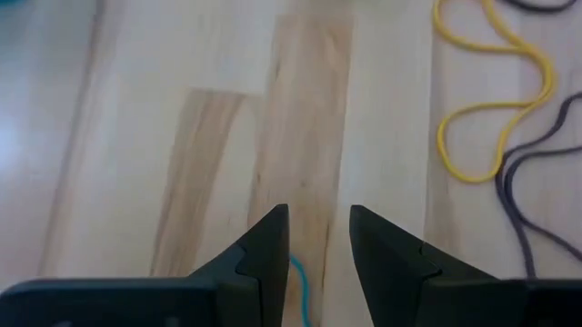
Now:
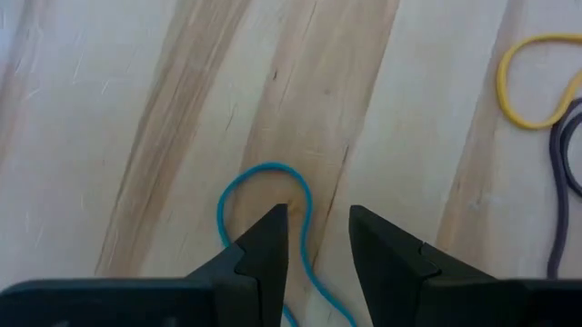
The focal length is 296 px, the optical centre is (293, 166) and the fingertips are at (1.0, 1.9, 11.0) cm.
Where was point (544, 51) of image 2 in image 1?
[469, 119]
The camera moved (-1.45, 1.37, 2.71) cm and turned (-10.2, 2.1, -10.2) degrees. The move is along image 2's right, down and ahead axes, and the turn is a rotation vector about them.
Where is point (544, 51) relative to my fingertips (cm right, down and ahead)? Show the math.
In image 1: (469, 119)
Lens distortion: small
With the camera's turn undone = (469, 119) rotated by (10.2, -2.1, 10.2) degrees = (471, 97)
Disparity in x = 471 − 544 = -73 px
Pixels from centre = 471 − 293 = 178 px
Depth = (focal length × move right − pixels from centre × move ahead) / disparity = (296 × (-1.45) − 178 × 2.71) / (-73) = (-429.2 − 482.38) / (-73) = -911.58 / (-73) = 12.5 cm
Right of the camera = (x − centre x) × depth / focal length = (544 − 293) × 12.5 / 296 = 10.6 cm
Down from the camera = (y − centre y) × depth / focal length = (51 − 166) × 12.5 / 296 = -4.9 cm
Offset = (right, down, depth) − fingertips = (10.6, -4.9, 12.5) − (1.0, 1.9, 11.0) = (9.6, -6.8, 1.5) cm
Between the fingers? no
